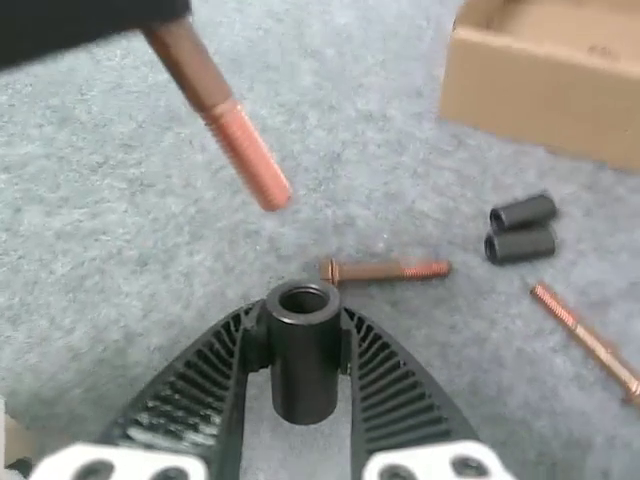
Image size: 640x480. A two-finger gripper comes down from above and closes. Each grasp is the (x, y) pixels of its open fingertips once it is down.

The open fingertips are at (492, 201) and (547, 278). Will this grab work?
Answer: Yes

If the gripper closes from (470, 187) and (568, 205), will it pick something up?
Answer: No

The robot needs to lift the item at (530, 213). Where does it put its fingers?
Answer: [[470, 214], [573, 257]]

